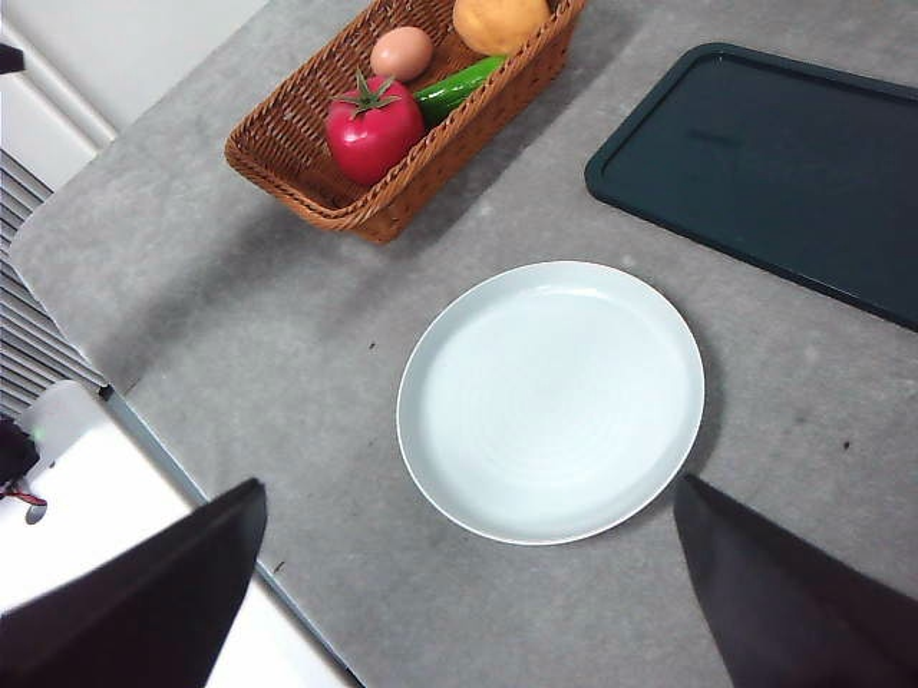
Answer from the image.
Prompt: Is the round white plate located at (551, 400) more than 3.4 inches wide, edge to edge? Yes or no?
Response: yes

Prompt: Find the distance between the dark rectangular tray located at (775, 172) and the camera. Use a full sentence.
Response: Looking through the camera, the dark rectangular tray located at (775, 172) is about 16.8 inches away.

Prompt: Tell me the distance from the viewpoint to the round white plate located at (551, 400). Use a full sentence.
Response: Relative to the camera, the round white plate located at (551, 400) sits at a depth of 15.6 inches.

